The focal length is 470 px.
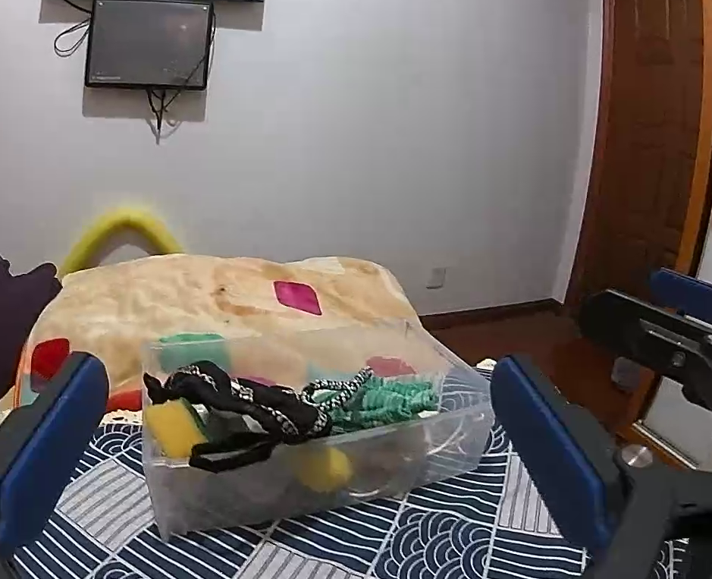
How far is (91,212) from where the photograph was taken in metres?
1.357

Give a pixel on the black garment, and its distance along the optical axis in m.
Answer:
(249,409), 0.244 m

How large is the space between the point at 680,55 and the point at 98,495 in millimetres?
2397

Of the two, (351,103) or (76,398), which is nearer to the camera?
(76,398)

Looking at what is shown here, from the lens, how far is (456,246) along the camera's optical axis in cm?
205.5

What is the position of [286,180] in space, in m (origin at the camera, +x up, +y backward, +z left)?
(0.384, -1.612, 0.243)

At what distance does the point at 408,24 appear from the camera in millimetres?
1571

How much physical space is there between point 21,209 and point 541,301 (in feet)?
8.170

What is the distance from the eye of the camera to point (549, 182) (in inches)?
85.99

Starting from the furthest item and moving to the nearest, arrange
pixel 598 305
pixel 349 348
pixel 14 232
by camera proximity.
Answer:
pixel 14 232 → pixel 349 348 → pixel 598 305

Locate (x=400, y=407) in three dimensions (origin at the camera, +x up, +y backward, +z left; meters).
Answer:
(-0.079, -0.305, -0.031)

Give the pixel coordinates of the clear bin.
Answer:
(301, 462)

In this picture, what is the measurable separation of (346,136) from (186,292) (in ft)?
3.538

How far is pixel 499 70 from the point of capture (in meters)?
1.821

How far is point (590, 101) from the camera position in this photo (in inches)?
82.37

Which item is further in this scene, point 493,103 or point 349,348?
point 493,103

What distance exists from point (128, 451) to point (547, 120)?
7.368 ft

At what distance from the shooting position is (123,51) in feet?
3.750

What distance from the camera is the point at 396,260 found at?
6.377ft
